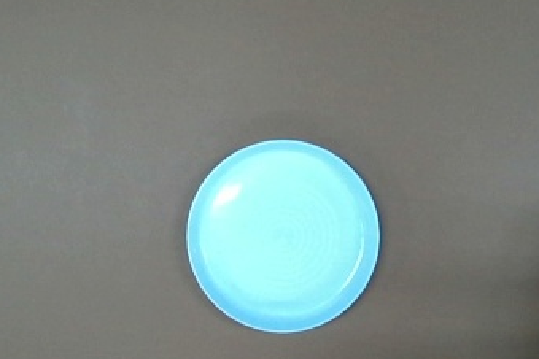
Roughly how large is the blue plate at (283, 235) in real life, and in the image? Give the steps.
Real size ≈ 18.5 cm
Edge pixels: (283, 140), (283, 332)
Size in the image = 332 - 140 = 192 px
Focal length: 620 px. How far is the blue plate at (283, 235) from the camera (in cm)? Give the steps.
Depth = focal length * real size / size in the image = 620 * 18.5 / 192 = 59.7 cm
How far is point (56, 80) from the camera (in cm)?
59.7
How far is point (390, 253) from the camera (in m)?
0.613
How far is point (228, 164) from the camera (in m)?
0.591
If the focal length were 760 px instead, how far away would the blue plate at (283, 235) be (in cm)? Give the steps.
Depth = focal length * real size / size in the image = 760 * 18.5 / 192 = 73.2 cm
